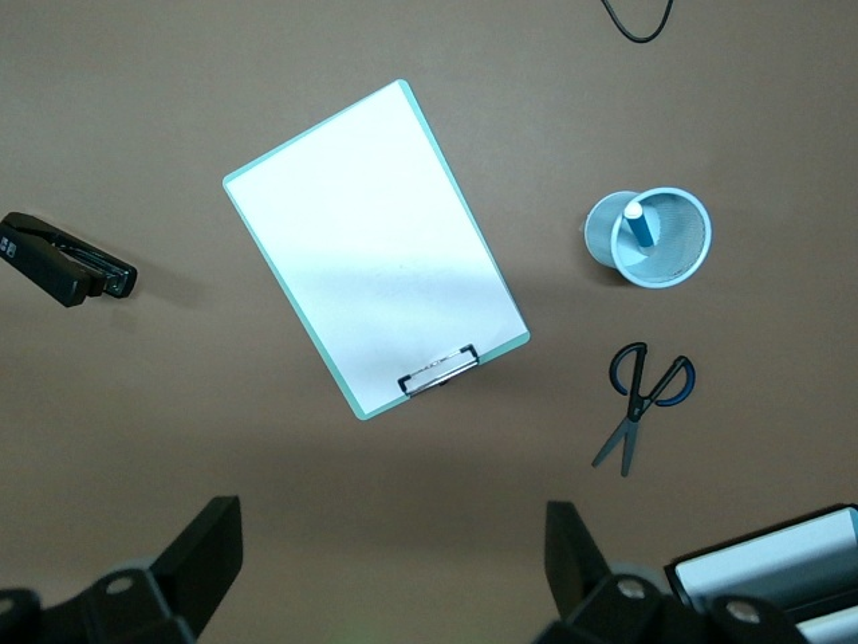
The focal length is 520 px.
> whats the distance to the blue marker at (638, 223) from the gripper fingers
The gap is 0.390 metres.
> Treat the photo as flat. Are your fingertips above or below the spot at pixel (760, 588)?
The fingertips appear above the spot at pixel (760, 588) in the photo.
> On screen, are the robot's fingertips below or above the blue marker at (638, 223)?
The robot's fingertips appear below the blue marker at (638, 223) in the photo.
